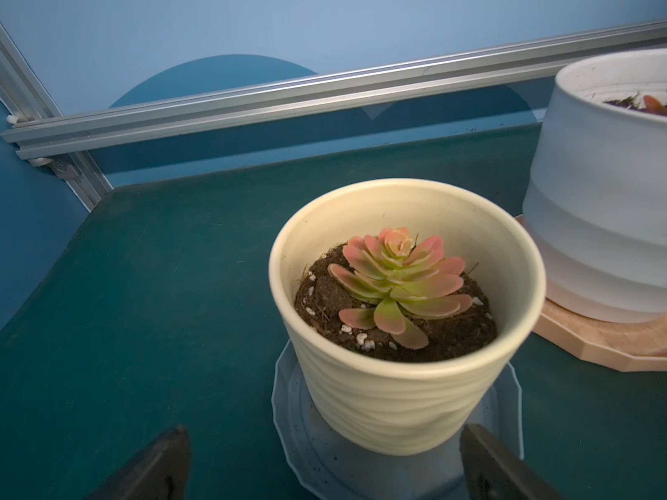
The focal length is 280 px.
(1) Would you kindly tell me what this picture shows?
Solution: A cream pot holding a pink and green rosette-shaped plant stands on a bluish-grey saucer, with a larger white pot on a wooden base beside it and a metal rail behind.
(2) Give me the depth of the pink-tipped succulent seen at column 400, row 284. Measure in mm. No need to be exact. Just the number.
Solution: 130
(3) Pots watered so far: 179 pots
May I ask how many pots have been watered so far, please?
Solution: So far, 179 pots have been watered.
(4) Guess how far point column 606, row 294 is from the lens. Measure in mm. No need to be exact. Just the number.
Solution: 160
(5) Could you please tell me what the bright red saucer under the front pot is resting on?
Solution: The saucer under the front pot is actually bluish-grey rather than red, and it rests on a dark green surface.
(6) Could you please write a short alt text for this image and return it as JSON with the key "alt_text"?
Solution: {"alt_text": "A pink and green succulent in a cream pot on a dark green surface, with a white pot partly visible to the right"}
